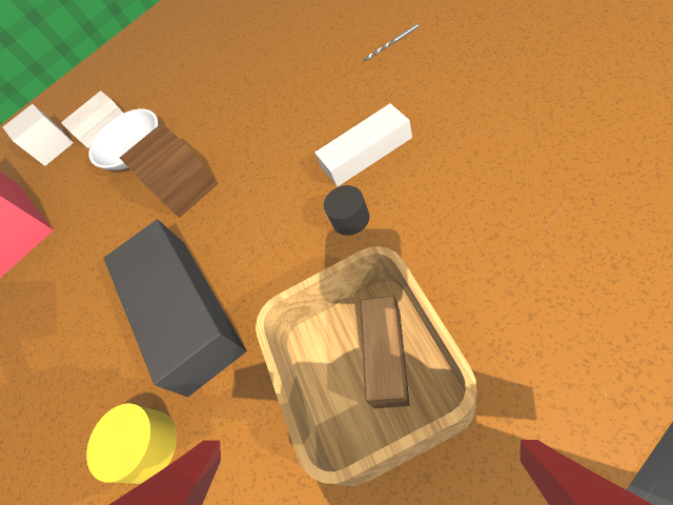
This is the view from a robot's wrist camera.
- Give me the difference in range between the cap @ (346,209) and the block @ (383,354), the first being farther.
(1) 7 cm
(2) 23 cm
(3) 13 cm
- (1) 7 cm
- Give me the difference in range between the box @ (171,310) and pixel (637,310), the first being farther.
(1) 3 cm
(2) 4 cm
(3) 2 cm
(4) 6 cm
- (2) 4 cm
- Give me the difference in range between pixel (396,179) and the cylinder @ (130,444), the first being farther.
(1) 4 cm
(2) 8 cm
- (2) 8 cm
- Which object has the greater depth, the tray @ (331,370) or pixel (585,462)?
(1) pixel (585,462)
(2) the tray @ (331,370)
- (2) the tray @ (331,370)
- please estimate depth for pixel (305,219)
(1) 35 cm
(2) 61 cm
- (1) 35 cm
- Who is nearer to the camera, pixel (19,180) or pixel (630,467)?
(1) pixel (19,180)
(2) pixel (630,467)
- (2) pixel (630,467)
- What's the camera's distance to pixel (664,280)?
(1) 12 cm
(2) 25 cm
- (2) 25 cm
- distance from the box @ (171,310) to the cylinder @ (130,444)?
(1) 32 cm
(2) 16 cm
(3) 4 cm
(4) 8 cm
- (4) 8 cm
